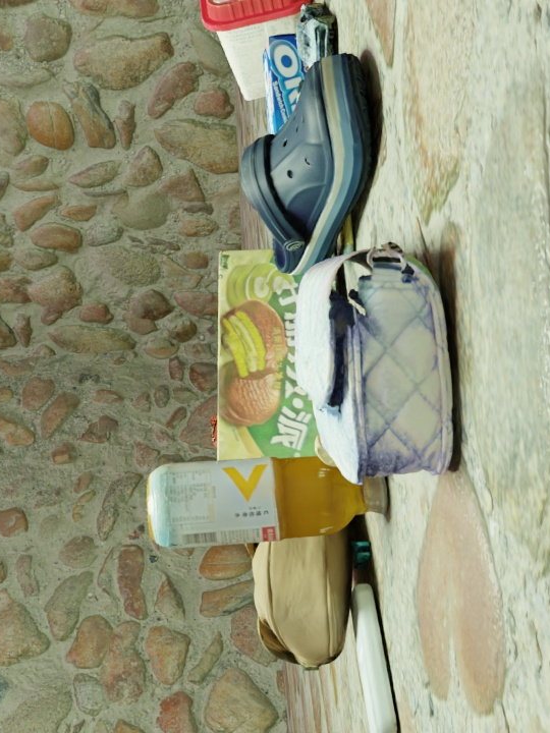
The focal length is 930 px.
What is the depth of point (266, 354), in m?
0.856
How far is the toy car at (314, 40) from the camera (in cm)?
86.0
